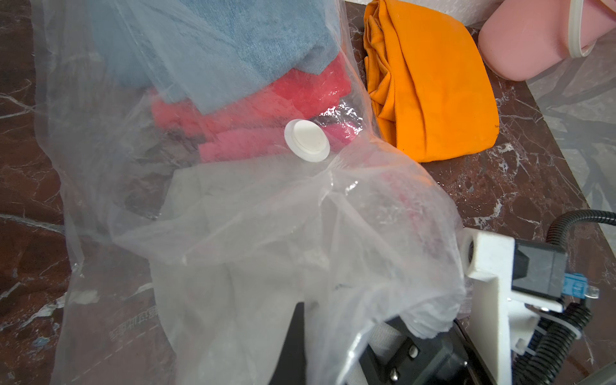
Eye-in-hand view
<question>Farther one, pixel column 92, row 217 or pixel column 481, row 269?</question>
<answer>pixel column 92, row 217</answer>
<question>Find the distance between pixel column 406, row 143 and the camera.</question>
<answer>~33.9 centimeters</answer>
<question>Need to know if pixel column 238, row 29 is further from the camera than pixel column 298, row 103.</question>
<answer>no</answer>
<question>For this image, is pixel column 147, row 15 less than 50 centimeters away from the camera?</question>
<answer>yes</answer>
